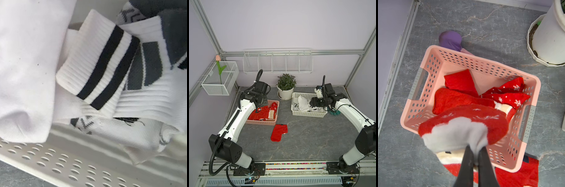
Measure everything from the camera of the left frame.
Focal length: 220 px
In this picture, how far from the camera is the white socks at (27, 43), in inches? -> Around 7.8 in.
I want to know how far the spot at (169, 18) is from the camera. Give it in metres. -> That's 0.210 m.
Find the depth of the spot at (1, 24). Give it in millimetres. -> About 195 mm from the camera.
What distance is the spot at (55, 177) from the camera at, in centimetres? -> Estimated at 18.5 cm.
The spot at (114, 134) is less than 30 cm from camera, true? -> yes
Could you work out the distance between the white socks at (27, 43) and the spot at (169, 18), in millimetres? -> roughly 123 mm
